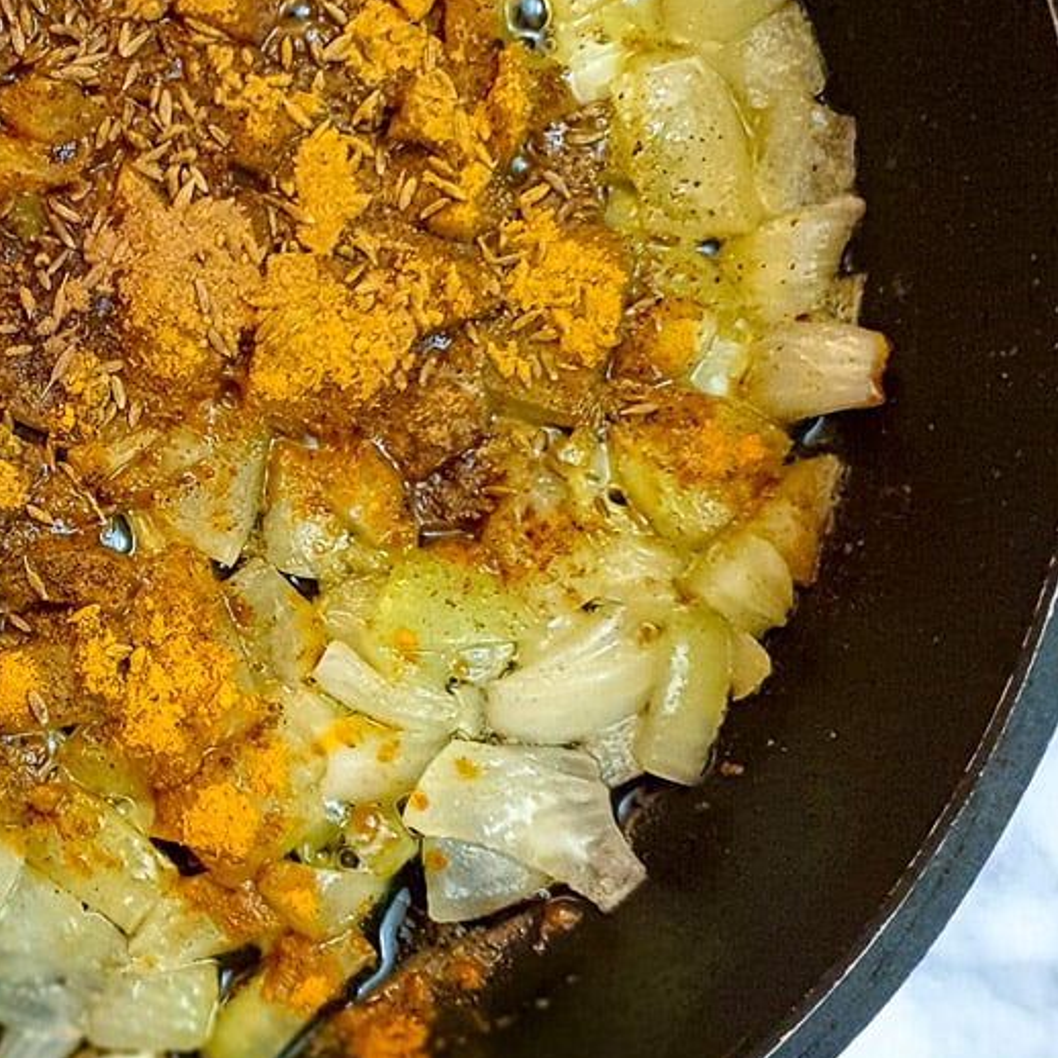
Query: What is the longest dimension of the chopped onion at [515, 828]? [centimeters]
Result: 2.7 cm
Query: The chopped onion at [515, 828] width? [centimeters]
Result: 1.8 cm
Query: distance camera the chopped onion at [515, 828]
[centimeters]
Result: 34.5 cm
